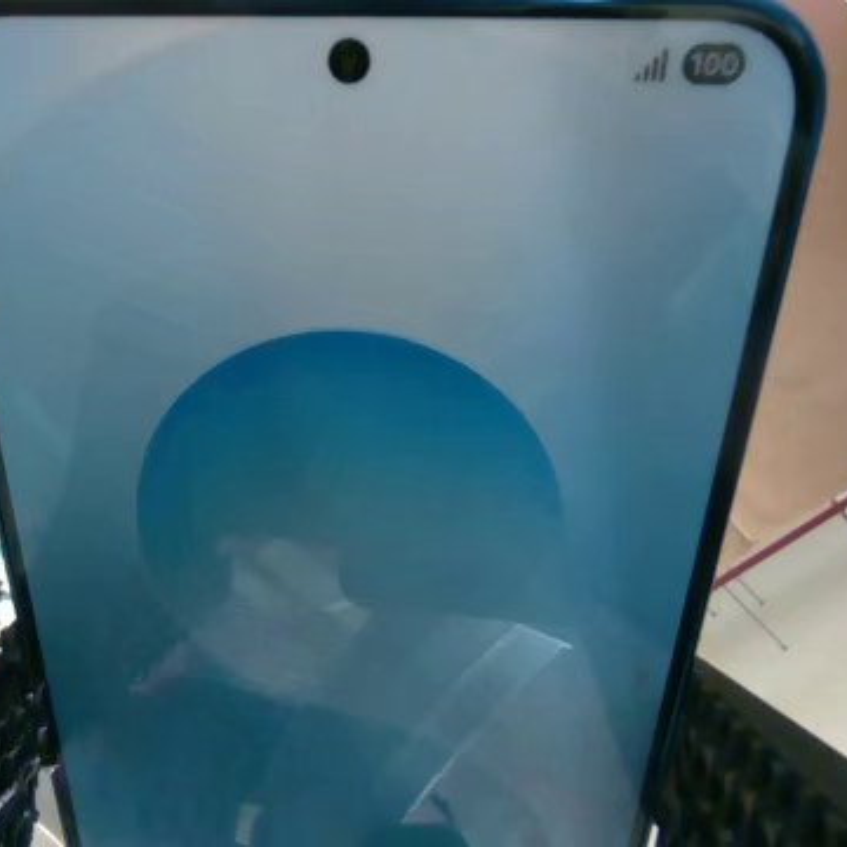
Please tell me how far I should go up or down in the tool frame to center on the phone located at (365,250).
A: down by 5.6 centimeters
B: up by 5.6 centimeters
B
